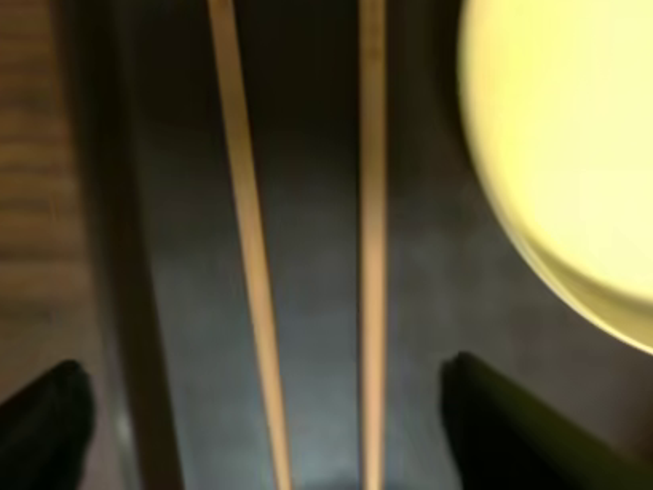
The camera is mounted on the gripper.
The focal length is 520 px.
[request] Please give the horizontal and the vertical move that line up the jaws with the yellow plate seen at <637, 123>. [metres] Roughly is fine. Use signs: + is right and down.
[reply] (+0.13, -0.02)
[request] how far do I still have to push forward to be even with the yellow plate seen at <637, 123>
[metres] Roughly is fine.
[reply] 0.09
